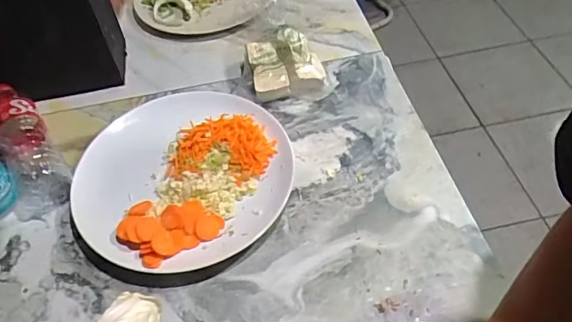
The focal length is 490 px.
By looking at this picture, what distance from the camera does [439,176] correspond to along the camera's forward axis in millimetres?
600

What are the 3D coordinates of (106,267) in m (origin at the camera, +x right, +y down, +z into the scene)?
(-0.199, 0.119, 0.541)

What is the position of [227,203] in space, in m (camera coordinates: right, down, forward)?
(-0.069, 0.050, 0.576)

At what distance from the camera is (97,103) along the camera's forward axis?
2.317 feet

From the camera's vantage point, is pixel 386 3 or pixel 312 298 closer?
pixel 312 298

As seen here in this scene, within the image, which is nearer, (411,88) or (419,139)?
(419,139)

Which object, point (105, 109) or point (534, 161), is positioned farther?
point (534, 161)

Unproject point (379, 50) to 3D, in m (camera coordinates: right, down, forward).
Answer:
(0.139, -0.166, 0.740)

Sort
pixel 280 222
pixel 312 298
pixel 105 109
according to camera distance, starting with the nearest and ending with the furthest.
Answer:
pixel 312 298
pixel 280 222
pixel 105 109

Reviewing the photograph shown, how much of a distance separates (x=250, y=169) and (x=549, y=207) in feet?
4.014

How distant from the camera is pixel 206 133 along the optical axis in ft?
2.039

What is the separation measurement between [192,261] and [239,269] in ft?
0.173

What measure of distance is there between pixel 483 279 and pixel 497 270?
0.019 metres

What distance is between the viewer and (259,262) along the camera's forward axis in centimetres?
54.3

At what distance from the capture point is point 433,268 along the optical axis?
0.532 metres

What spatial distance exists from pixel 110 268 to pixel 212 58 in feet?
1.149

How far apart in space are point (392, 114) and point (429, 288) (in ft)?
0.793

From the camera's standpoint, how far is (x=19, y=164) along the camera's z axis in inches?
25.03

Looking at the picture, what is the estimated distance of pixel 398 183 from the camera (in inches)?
23.58

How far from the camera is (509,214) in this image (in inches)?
59.20

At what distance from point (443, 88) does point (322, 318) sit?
5.103 feet

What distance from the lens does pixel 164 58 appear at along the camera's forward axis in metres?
0.742

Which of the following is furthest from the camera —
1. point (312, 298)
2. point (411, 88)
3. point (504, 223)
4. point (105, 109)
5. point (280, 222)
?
point (411, 88)
